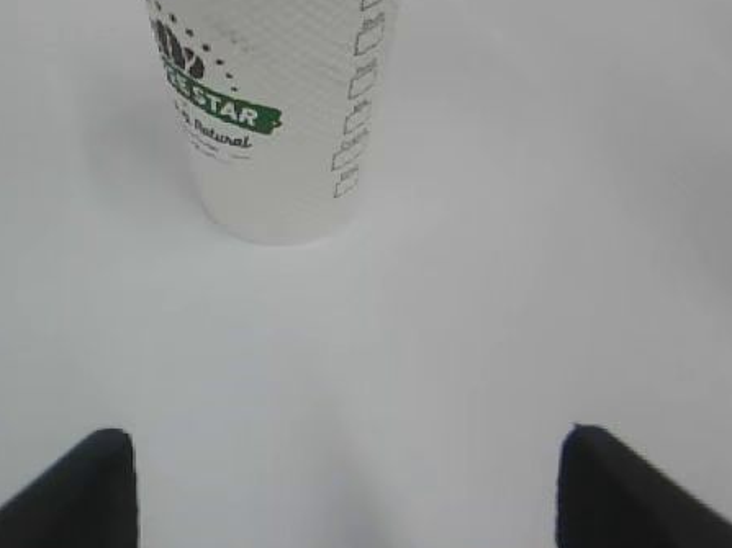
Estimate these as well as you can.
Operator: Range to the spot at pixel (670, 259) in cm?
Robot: 27.1 cm
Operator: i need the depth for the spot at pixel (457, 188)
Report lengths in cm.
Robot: 29.1 cm
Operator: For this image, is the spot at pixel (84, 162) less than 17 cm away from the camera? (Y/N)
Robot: N
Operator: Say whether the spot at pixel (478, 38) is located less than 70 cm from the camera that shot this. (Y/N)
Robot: Y
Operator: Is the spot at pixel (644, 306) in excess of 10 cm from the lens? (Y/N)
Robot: Y
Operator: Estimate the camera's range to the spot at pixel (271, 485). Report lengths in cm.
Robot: 20.6 cm
